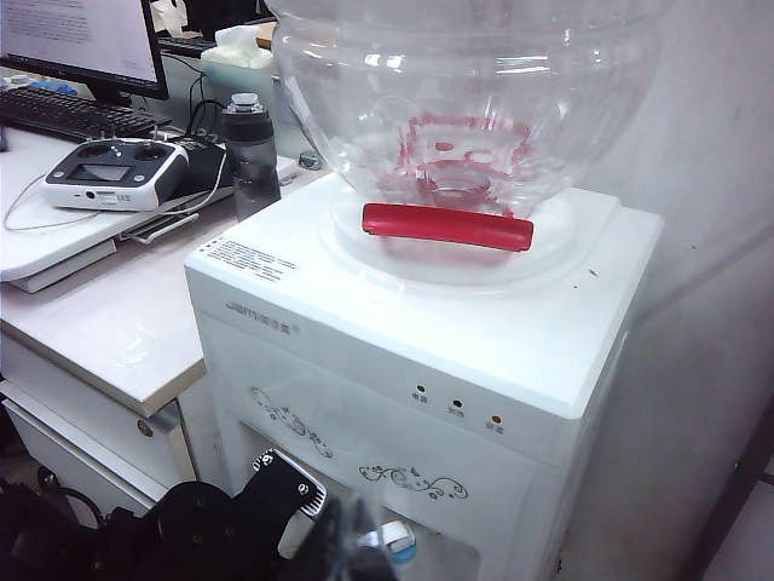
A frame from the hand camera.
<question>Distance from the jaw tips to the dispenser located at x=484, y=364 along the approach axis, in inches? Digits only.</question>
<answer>7.4</answer>
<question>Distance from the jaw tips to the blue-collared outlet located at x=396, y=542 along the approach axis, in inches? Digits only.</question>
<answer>7.5</answer>
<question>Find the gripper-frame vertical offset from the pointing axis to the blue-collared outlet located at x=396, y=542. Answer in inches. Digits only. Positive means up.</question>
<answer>-11.6</answer>
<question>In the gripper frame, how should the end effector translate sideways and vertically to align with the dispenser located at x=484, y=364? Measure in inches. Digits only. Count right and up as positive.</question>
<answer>(2.3, -4.8)</answer>
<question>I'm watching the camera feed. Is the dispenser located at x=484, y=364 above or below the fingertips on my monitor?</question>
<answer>above</answer>
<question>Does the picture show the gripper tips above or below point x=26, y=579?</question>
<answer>above</answer>
